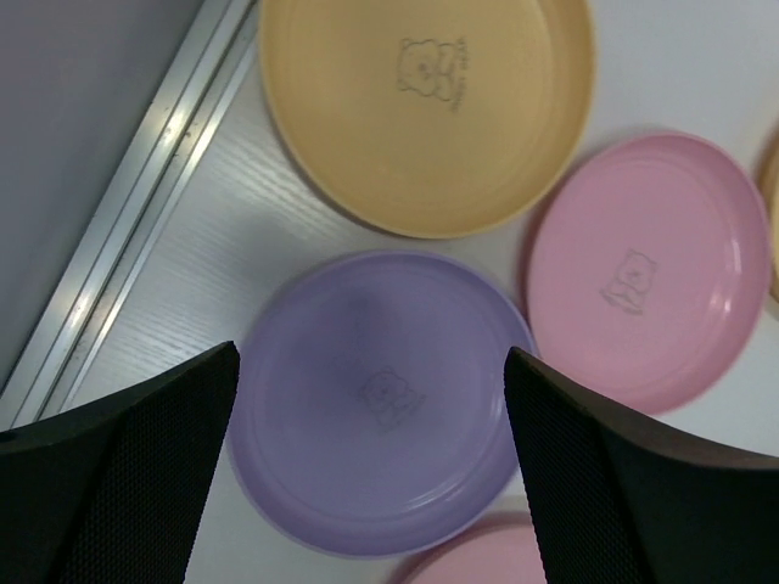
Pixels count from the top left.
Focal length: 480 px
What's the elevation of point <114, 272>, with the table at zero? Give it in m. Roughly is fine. 0.00 meters
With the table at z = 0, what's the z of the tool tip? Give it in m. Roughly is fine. 0.15 meters
